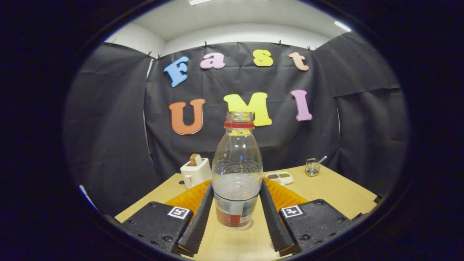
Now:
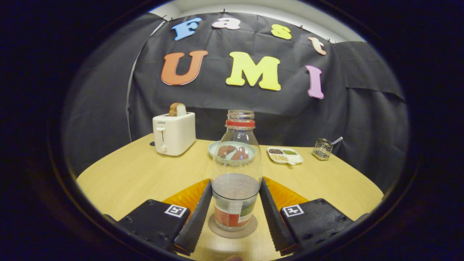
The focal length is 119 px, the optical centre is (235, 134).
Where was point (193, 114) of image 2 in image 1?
[207, 159]
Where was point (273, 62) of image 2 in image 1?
[262, 97]
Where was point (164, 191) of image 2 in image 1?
hidden
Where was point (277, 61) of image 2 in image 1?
[265, 95]
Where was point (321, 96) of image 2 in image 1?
[309, 117]
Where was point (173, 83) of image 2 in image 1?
[184, 132]
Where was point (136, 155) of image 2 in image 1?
[171, 193]
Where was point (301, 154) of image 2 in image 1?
[293, 175]
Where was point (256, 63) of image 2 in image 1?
[247, 103]
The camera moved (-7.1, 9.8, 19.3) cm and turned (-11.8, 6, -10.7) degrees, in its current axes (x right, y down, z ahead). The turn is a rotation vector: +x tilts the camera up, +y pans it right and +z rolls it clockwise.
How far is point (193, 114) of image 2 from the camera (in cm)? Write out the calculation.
Same point in image 1: (207, 159)
Lens distortion: too large to triangulate
Estimated depth ≈ 54.1 cm
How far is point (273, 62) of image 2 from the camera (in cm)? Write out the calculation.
Same point in image 1: (262, 97)
Lens distortion: too large to triangulate
Estimated depth ≈ 63.4 cm
